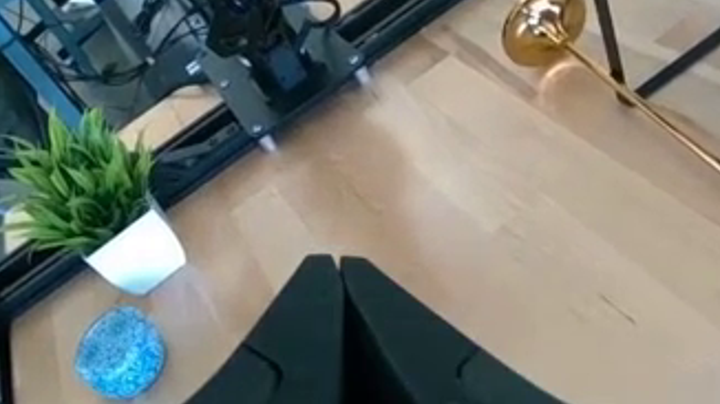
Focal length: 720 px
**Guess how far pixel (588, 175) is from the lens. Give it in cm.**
48.5

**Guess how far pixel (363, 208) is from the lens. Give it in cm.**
55.1

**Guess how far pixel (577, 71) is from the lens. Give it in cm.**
55.4

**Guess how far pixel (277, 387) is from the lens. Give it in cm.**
6.7

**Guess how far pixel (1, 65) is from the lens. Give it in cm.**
192.3

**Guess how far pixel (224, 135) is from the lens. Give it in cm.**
65.5

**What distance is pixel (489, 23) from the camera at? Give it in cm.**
64.1

